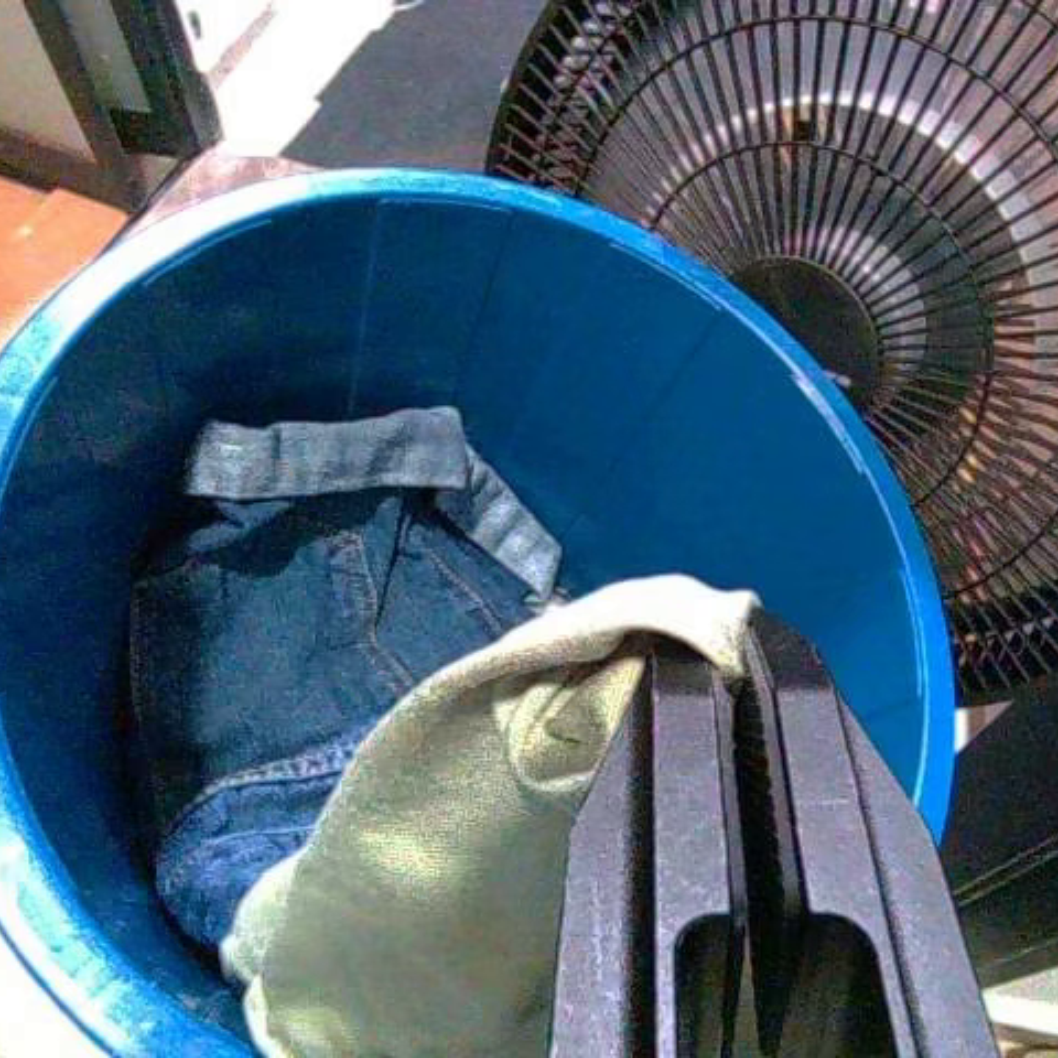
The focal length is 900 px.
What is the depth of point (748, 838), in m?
0.080
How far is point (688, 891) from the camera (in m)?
0.068
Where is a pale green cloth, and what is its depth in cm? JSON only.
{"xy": [400, 937], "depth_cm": 13.5}
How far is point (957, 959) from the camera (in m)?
0.065
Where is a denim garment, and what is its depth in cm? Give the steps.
Position in the image: (362, 552)
Edge pixels: (139, 761), (459, 426)
Apparent size = √((459 - 139)² + (761 - 426)²) = 463 px
True size ≈ 18.6 cm
Depth = focal length × true size / apparent size = 900 × 18.6 / 463 = 36.2 cm
